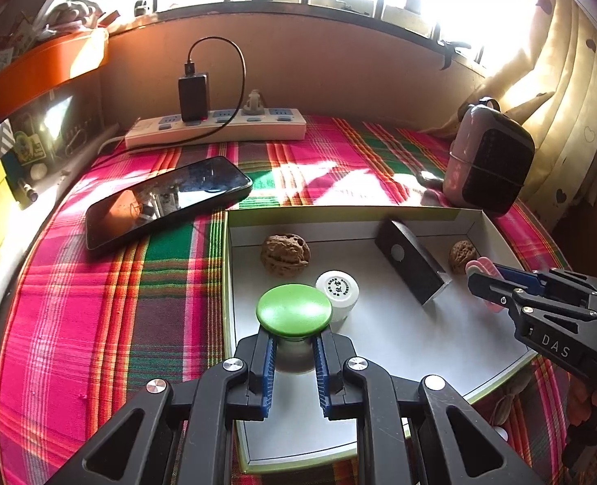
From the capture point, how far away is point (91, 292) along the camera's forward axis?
0.14 meters

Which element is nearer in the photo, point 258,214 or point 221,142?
point 258,214

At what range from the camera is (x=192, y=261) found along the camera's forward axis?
17.0cm

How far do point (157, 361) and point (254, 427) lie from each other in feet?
0.22

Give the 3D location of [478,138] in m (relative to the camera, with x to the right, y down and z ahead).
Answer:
(0.193, -0.113, 0.202)

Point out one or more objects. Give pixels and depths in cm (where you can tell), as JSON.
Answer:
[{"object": "small white-lidded jar", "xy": [337, 292], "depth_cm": 14.3}, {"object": "orange bin", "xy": [43, 72]}, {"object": "black phone", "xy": [165, 201], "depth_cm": 19.6}, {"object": "white power strip", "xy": [212, 123], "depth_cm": 29.4}, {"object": "green-capped jar", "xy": [293, 310], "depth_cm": 10.4}, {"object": "shallow white box", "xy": [415, 354], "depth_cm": 13.8}]

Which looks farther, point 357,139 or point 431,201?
point 357,139

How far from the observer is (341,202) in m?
0.23

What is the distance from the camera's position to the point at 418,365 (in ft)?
0.43

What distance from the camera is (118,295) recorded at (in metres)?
0.14

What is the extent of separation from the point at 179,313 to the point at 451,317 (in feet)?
0.63

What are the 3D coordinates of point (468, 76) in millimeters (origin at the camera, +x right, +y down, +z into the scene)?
(386, -378, 378)

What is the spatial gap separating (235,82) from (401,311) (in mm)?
449

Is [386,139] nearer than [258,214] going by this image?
No

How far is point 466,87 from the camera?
0.40 meters

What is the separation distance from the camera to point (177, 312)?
0.464 ft

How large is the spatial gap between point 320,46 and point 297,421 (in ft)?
1.68

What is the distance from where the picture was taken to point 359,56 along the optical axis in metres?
0.37
